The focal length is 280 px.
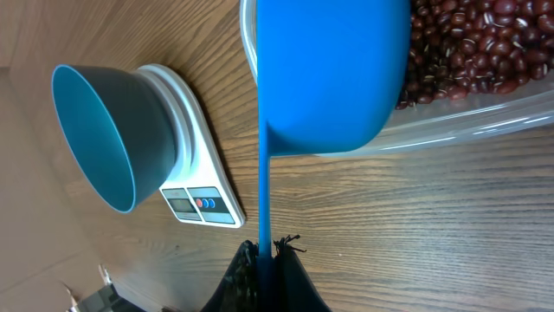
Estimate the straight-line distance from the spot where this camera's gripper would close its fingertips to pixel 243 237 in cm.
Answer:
28.7

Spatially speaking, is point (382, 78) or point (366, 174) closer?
point (382, 78)

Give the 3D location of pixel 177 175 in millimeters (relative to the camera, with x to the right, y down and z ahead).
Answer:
(-118, 25, 338)

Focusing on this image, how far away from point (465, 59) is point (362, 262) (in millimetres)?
195

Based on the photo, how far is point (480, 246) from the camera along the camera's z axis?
0.195 metres

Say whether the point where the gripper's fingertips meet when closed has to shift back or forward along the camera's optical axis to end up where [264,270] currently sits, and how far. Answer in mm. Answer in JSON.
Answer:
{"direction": "back", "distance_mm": 23}

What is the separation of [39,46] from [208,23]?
1.829ft

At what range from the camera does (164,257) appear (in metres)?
0.582

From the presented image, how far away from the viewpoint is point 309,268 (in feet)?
1.028

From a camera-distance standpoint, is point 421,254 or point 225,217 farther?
point 225,217

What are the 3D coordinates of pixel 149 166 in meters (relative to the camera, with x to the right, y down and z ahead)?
(-0.123, 0.012, 0.276)

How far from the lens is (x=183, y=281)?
1.830 feet

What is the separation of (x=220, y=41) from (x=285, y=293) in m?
0.263

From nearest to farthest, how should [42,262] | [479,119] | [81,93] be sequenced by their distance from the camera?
[479,119] → [81,93] → [42,262]

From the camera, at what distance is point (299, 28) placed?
0.085 metres

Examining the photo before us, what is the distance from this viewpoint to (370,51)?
0.088 metres

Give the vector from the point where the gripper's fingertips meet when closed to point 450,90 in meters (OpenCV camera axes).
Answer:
(0.090, -0.068, 0.048)

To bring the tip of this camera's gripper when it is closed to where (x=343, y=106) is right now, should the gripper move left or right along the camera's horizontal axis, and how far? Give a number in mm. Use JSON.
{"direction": "right", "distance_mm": 23}

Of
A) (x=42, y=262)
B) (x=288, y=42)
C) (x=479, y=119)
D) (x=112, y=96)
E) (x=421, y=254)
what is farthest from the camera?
(x=42, y=262)

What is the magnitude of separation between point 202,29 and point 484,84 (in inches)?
9.87

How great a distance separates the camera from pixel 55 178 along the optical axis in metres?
0.924

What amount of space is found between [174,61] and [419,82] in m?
0.274

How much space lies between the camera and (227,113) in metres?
0.307

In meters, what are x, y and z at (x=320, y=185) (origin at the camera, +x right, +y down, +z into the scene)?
(0.043, 0.029, 0.263)

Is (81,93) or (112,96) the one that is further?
(81,93)

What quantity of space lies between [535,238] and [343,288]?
0.565 feet

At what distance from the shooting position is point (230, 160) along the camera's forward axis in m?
0.331
